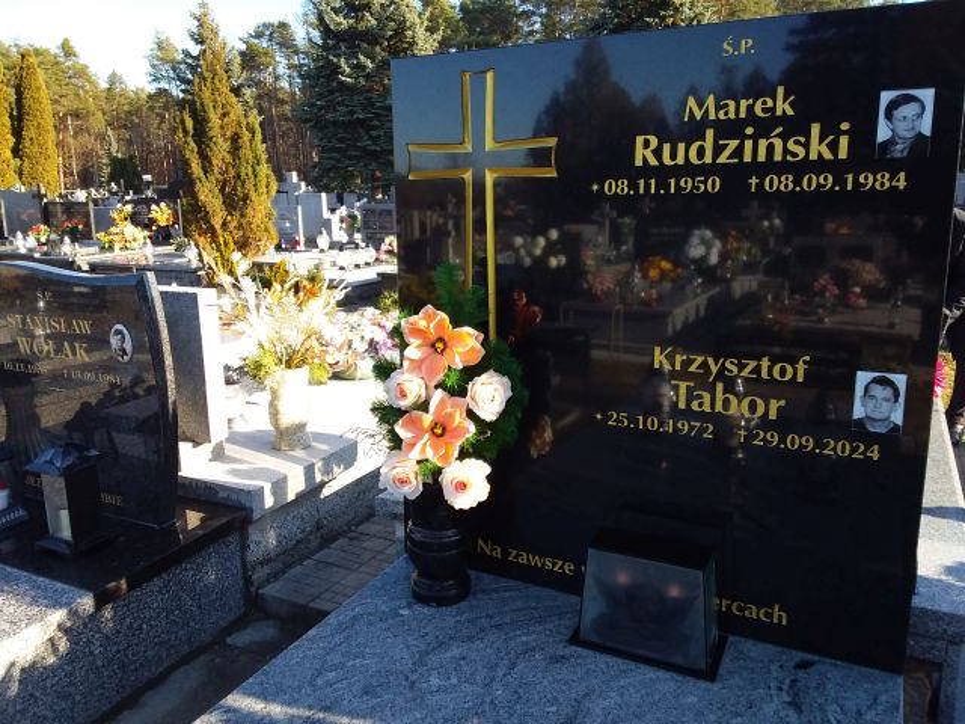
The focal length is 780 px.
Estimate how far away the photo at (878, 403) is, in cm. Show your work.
Endpoints: (878, 372), (878, 433)
Physical span ≈ 11.7 cm
Apparent span = 433 − 372 = 61 px
Distance = focal length × physical span / apparent span = 780 × 11.7 / 61 = 149.6 cm
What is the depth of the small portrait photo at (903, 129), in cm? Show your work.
Endpoints: (903, 91), (903, 159)
Physical span ≈ 12.2 cm
Apparent span = 159 − 91 = 68 px
Distance = focal length × physical span / apparent span = 780 × 12.2 / 68 = 139.9 cm
